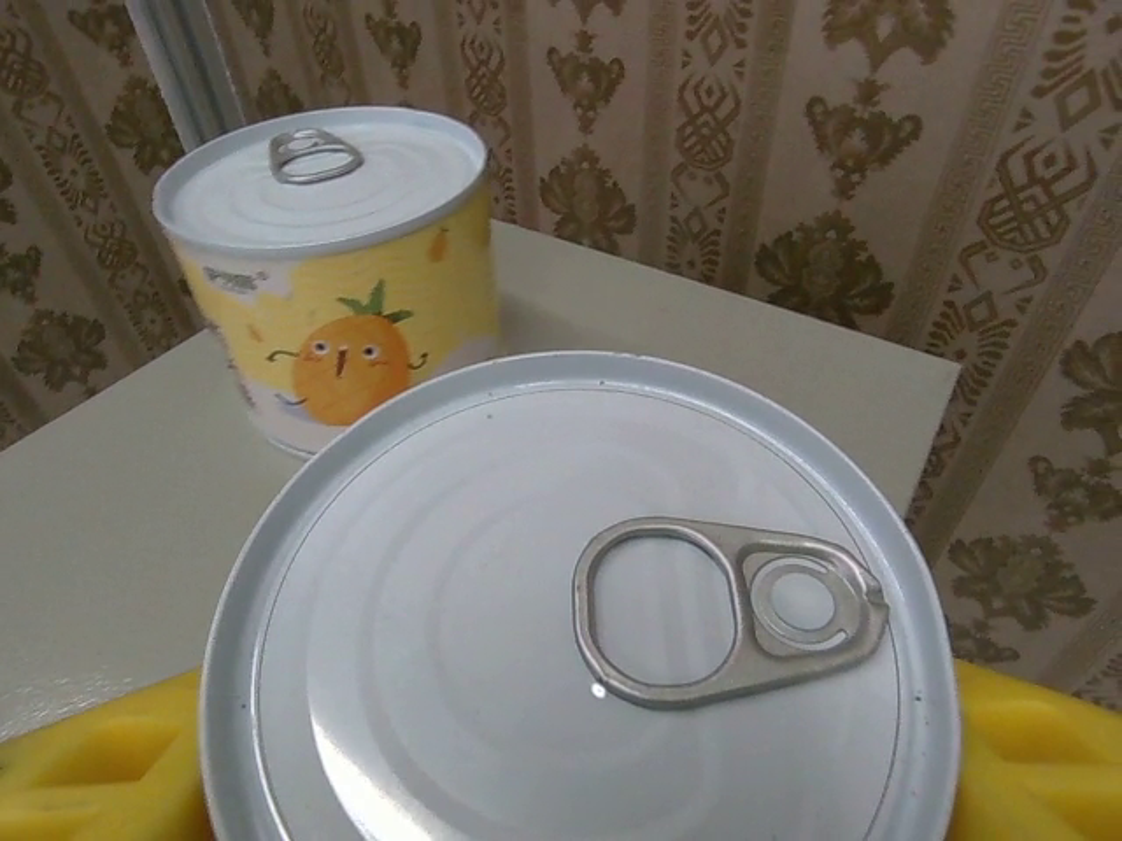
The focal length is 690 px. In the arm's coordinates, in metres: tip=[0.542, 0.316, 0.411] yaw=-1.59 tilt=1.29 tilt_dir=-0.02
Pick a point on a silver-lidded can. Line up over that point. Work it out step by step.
Silver-lidded can: pixel (577, 614)
Where the gripper would land: (574, 680)
Gap right in the image ≈ 0.000 m
Gap up in the image ≈ -0.007 m (measured parallel to the ground, though from here the point appears above the landing spot)
Image right, in the arm's axes = (cos(yaw), sin(yaw)) = (cos(-1.59), sin(-1.59)) = (-0.019, -1.000)
Image up, in the arm's axes = (-sin(yaw), cos(yaw)) = (1.000, -0.019)
Move = gap right × image right + gap up × image up = 0.000 × (-0.019, -1.000) + (-0.007) × (1.000, -0.019) = (-0.007, 0.000) m
Goal = tip + move = (0.542, 0.316) + (-0.007, 0.000) = (0.535, 0.316) m
Distance to move = √((-0.007)² + 0.000²) = 0.007 m
Already lined up (within 0.02 m)? 0.007 < 0.02, so yes
